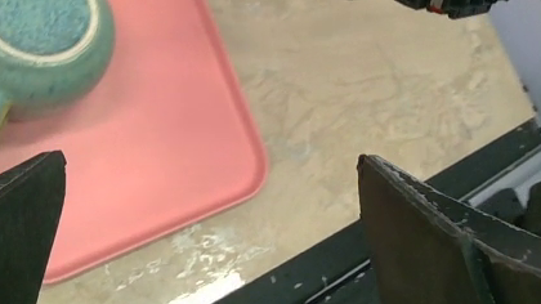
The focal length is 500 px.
(1) If the gripper and the teal mug at x=23, y=25 were listed in the camera's left-to-right order, would the teal mug at x=23, y=25 come first? Format: JSON
Solution: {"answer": "yes"}
(2) A hand reaching in from which edge of the photo is less likely to knock the teal mug at x=23, y=25, left or right? Format: JSON
Solution: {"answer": "right"}
